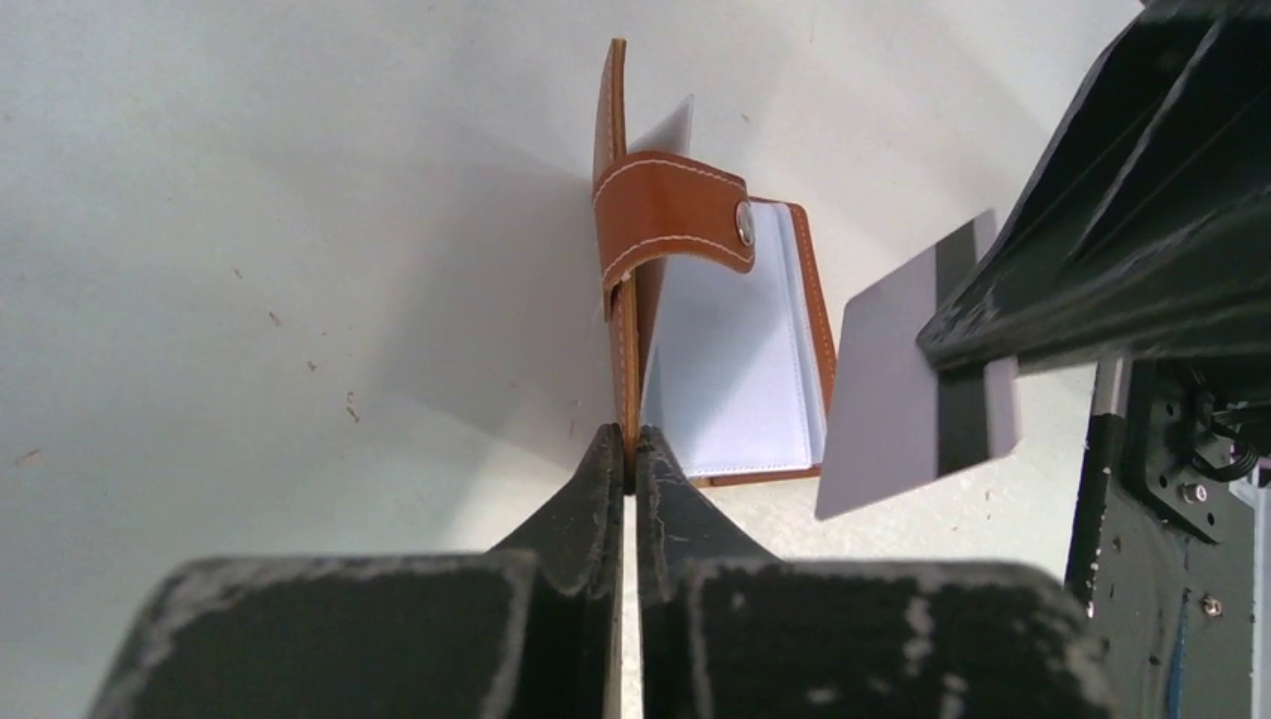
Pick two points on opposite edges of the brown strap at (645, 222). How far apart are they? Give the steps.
Actual size ~ 2.9 cm
Endpoints: (596, 228), (738, 211)
Size in the image = sqrt((738 - 596)**2 + (228 - 211)**2) = 143 px
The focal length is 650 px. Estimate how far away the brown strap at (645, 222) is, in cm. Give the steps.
Distance = focal length * actual size / size in the image = 650 * 2.9 / 143 = 13.2 cm
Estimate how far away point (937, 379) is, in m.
0.151
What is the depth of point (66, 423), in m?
0.143
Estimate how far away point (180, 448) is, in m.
0.151
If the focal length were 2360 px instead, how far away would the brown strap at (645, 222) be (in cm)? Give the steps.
Distance = focal length * actual size / size in the image = 2360 * 2.9 / 143 = 47.9 cm
